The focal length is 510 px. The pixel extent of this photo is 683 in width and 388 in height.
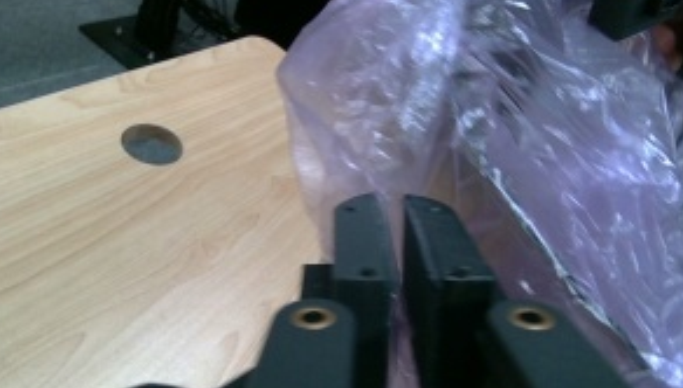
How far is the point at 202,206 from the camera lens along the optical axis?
399mm

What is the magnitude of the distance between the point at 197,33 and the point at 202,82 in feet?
4.330

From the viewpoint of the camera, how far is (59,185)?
35.9 centimetres

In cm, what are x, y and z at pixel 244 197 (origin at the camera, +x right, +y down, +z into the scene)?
(-8.1, 0.3, 42.4)

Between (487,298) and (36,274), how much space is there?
0.312m

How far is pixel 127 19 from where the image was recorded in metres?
1.669

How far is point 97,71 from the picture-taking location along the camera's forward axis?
4.811 feet

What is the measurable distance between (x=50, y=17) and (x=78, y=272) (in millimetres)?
1543

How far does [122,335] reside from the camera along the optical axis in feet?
0.994

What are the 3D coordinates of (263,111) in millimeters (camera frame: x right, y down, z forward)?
(-79, -84, 520)

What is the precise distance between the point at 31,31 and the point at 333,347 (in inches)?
68.34

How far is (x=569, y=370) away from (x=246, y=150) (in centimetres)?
42.8

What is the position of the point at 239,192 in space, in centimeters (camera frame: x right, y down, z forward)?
(-8.5, -0.1, 42.7)

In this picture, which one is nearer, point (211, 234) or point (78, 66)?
point (211, 234)

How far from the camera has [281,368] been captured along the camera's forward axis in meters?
0.060

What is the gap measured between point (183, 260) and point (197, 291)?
0.026 meters

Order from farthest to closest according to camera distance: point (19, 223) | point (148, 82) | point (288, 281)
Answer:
1. point (148, 82)
2. point (288, 281)
3. point (19, 223)

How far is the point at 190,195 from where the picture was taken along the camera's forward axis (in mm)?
402

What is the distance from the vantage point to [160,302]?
32.8 cm

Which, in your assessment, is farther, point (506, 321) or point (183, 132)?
point (183, 132)

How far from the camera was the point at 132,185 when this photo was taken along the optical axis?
1.265ft

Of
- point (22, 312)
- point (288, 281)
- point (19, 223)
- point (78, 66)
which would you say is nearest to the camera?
point (22, 312)
